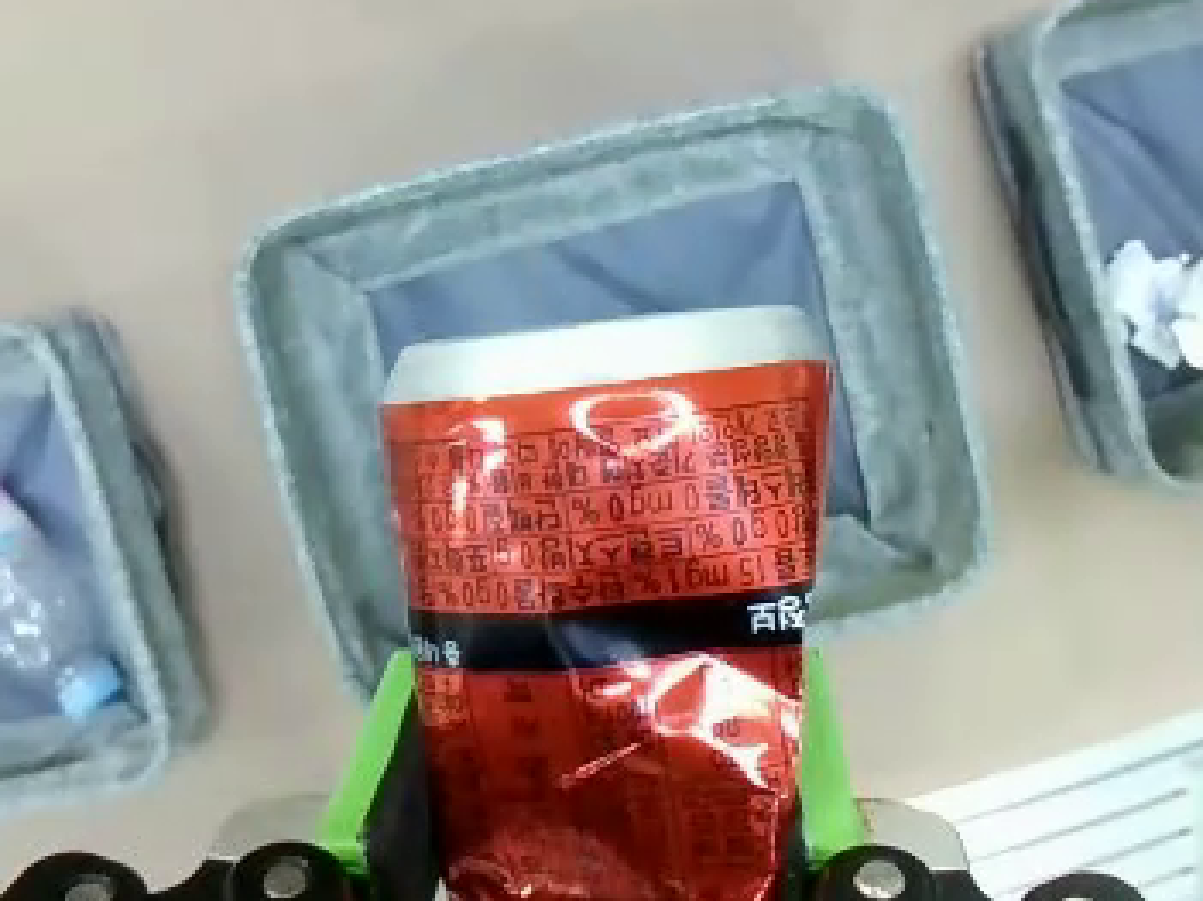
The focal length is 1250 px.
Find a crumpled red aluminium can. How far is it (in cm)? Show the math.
Pixel: (608, 714)
Edges: (431, 762), (802, 722)
Size in pixels = sqrt((802 - 431)^2 + (762 - 722)^2) = 373 px
Actual size: about 3.9 cm
Distance = focal length * actual size / size in pixels = 1250 * 3.9 / 373 = 13.1 cm
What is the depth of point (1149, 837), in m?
0.720
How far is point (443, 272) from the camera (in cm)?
57.3
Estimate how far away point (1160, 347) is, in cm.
54.0
